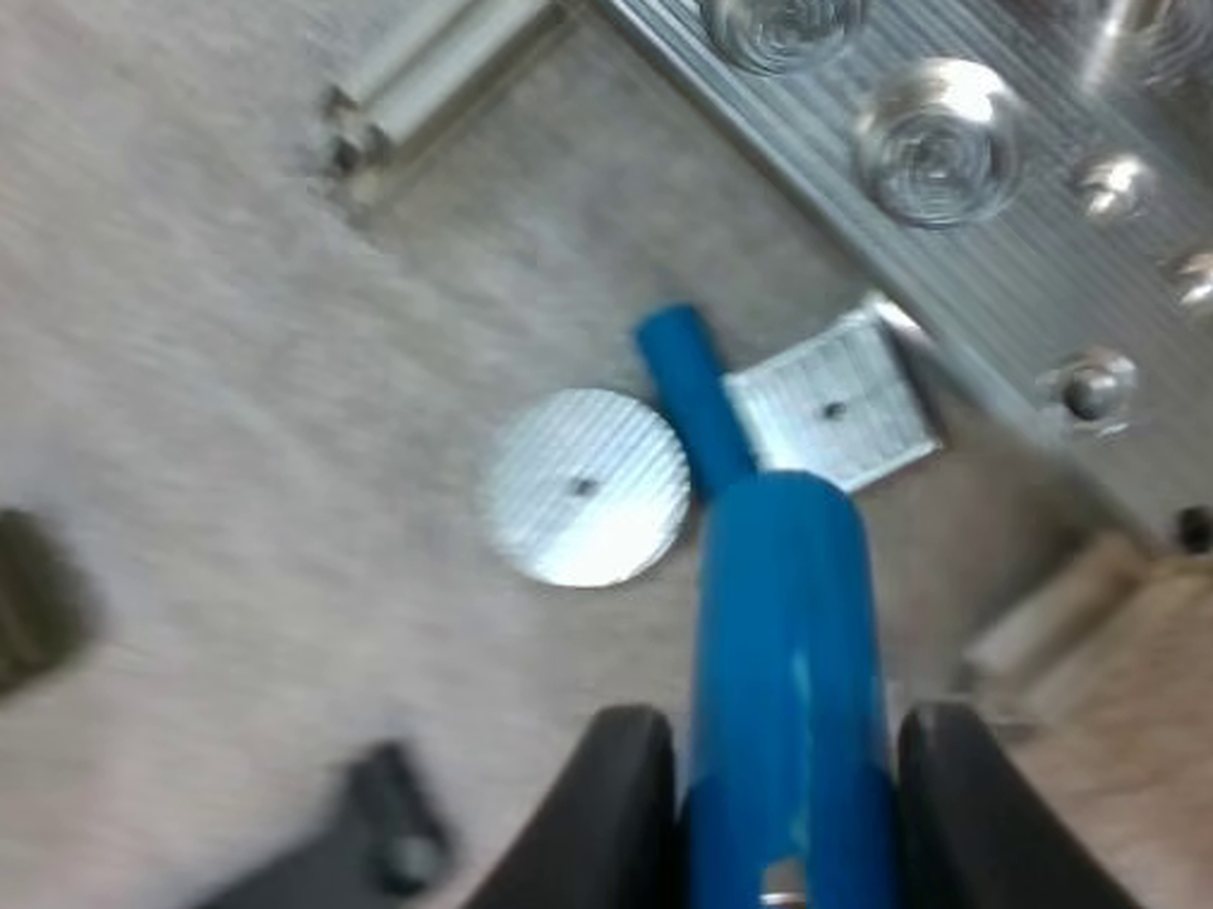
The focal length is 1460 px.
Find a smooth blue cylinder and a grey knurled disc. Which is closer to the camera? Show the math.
Smooth blue cylinder: at (789, 742), depth: about 10.6 cm
Grey knurled disc: at (586, 478), depth: about 36.0 cm
Depths: 10.6 < 36.0
Closer to the camera: smooth blue cylinder
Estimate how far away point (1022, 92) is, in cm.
33.3
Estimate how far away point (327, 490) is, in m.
0.395
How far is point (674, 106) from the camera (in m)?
0.402
